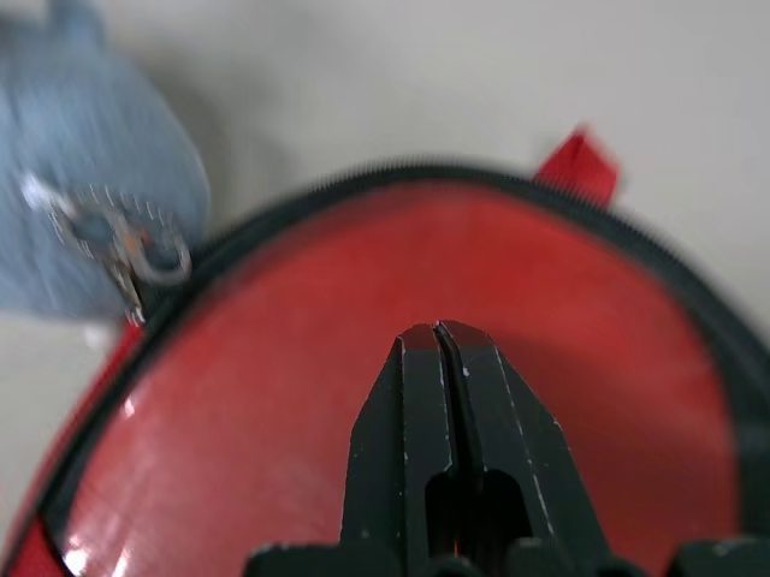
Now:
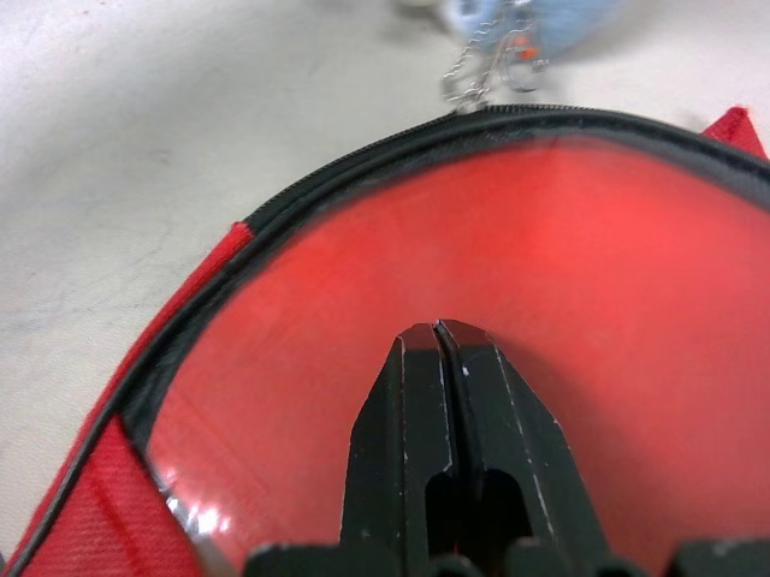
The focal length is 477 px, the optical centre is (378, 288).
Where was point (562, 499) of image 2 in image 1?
on the gripper
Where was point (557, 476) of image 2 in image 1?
on the gripper
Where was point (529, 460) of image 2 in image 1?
on the gripper
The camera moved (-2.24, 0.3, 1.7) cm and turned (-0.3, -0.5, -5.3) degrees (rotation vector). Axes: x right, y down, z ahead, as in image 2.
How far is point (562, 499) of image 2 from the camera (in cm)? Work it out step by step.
In image 1: it moves with the camera, so can't triangulate
Depth by eye ≈ 5.9 cm
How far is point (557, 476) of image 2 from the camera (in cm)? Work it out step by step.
In image 1: it moves with the camera, so can't triangulate
Depth by eye ≈ 6.1 cm
